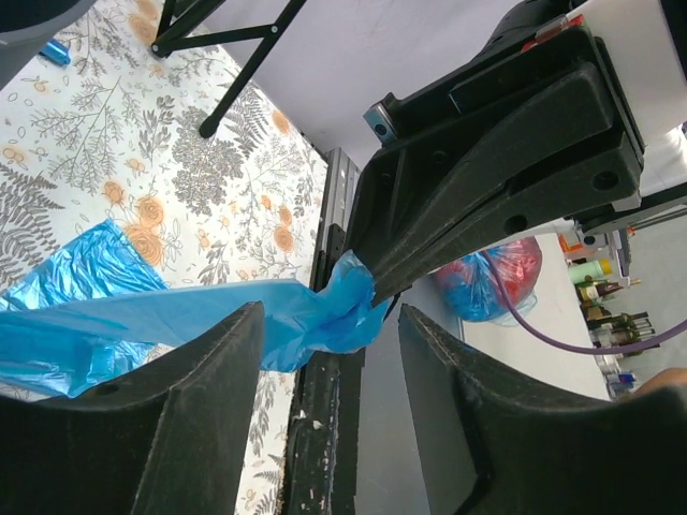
Q1. How far forward, along the gripper's axis, is the small blue trash bag at (68, 348) from the tips of the jaws?
A1. About 2.7 in

Q2. Gripper needs to go left or right to reach the small blue trash bag at (68, 348)?
A2. Left

